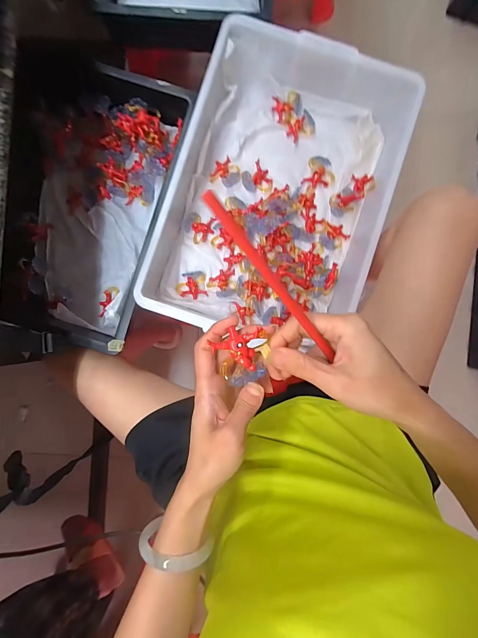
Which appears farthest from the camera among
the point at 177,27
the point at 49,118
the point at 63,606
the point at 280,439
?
the point at 63,606

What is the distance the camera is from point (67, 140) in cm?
57.6

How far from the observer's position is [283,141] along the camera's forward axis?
0.61m

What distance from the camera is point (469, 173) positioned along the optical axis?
45.47 inches

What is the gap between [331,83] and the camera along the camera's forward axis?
56.8 centimetres

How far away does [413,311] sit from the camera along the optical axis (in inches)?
16.76

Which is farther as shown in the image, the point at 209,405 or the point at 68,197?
the point at 68,197

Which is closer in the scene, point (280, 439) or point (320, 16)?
point (280, 439)

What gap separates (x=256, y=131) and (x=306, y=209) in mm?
177

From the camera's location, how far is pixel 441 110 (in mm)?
1193

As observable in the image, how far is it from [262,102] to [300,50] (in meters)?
0.11

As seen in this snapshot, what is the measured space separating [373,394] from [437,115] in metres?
1.44

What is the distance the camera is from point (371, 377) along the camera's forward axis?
22.8 cm

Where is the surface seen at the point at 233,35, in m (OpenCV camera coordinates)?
(-0.009, -0.471, 0.526)

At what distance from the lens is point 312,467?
13.51 inches

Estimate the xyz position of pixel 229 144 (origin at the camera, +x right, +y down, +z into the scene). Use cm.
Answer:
(-1.7, -33.2, 60.3)

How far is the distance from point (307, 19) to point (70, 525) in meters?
1.91

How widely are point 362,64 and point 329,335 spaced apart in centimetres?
53.3

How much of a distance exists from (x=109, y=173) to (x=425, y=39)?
4.499 ft

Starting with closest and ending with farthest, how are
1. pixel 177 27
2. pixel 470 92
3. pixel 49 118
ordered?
pixel 49 118
pixel 177 27
pixel 470 92

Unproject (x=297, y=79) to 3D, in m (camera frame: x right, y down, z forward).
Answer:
(0.106, -0.437, 0.578)

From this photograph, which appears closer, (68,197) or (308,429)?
(308,429)

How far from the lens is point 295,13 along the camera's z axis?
3.874 ft
